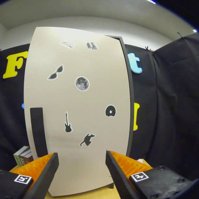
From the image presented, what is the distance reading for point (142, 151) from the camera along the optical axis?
71.5 cm

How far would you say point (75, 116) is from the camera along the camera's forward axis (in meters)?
0.24

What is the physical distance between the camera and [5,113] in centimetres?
49.6

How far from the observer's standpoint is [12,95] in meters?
0.54

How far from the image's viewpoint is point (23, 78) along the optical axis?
1.889 ft

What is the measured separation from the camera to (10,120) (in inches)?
20.07
